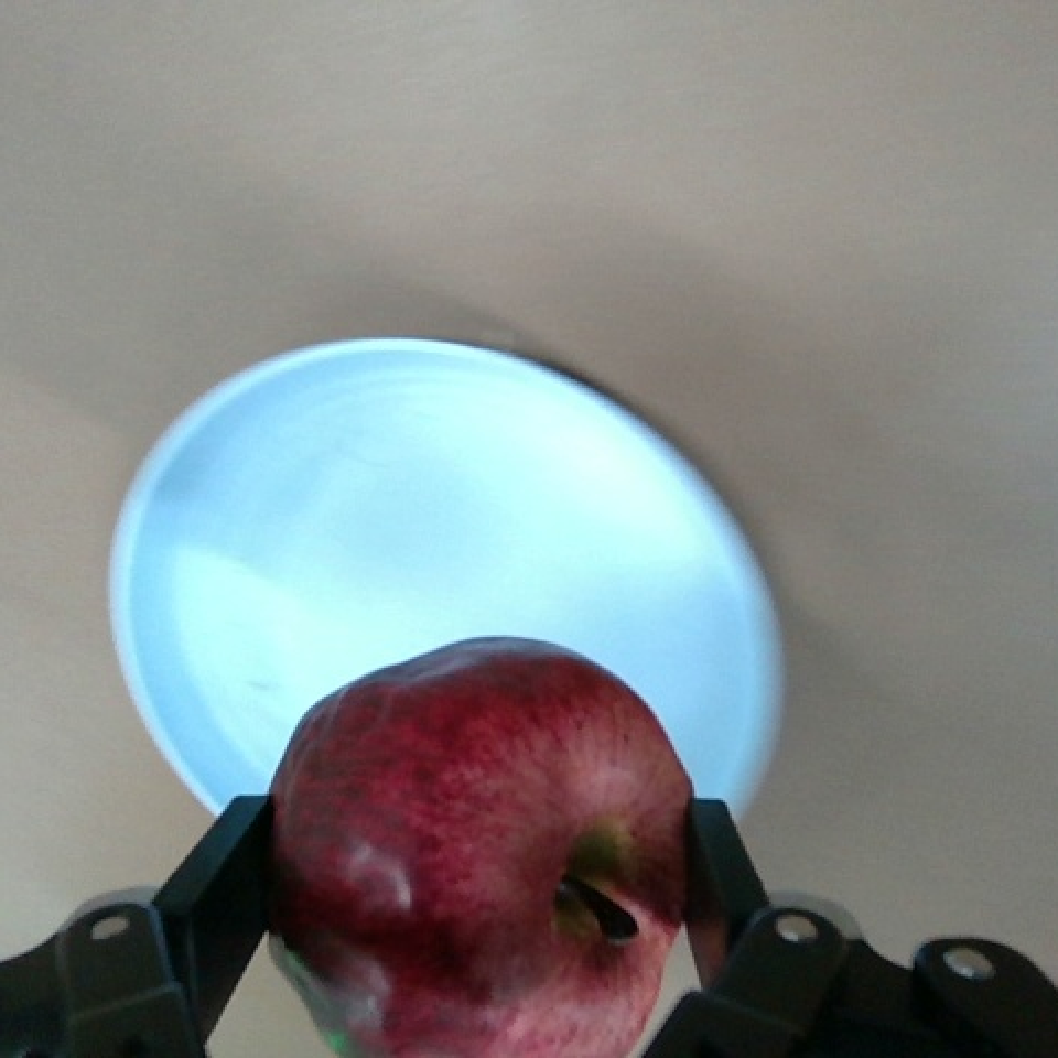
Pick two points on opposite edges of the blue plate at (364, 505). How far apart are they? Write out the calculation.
True size ≈ 19.6 cm
Edge pixels: (111, 575), (759, 575)
Size in pixels = 759 − 111 = 648 px
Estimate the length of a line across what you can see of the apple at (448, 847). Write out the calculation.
True size ≈ 6.8 cm
Edge pixels: (272, 847), (684, 847)
Size in pixels = 684 − 272 = 412 px
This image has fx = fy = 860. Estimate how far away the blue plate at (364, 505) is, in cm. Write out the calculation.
Distance = focal length × true size / size in pixels = 860 × 19.6 / 648 = 26.0 cm
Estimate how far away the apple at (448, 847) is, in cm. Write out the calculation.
Distance = focal length × true size / size in pixels = 860 × 6.8 / 412 = 14.2 cm
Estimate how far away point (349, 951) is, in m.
0.12
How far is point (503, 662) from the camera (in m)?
0.14
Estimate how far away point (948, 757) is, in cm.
26.7
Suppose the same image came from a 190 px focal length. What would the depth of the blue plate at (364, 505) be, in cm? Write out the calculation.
Distance = focal length × true size / size in pixels = 190 × 19.6 / 648 = 5.7 cm
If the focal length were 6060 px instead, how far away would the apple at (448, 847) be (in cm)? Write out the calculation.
Distance = focal length × true size / size in pixels = 6060 × 6.8 / 412 = 100.0 cm
